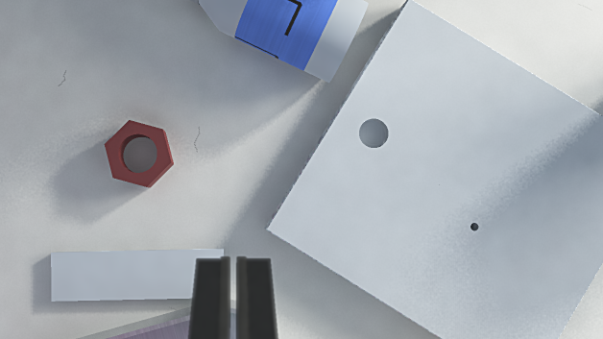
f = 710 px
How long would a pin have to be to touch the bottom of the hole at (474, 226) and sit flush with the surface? 0.3 inches
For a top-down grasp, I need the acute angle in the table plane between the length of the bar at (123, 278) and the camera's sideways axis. 1°
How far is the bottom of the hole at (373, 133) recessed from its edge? 0.3 inches
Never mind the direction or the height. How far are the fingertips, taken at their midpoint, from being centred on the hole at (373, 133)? 3.6 inches
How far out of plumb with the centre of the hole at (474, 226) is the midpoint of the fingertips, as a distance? 5.0 inches
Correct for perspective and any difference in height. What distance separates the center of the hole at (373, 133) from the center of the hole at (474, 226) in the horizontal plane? 2.8 inches
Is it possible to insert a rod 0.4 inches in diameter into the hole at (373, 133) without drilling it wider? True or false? true
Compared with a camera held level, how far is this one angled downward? 84°
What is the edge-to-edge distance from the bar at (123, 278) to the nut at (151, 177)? 1.3 inches
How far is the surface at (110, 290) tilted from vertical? 90°
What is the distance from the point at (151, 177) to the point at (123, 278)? 2.3 inches
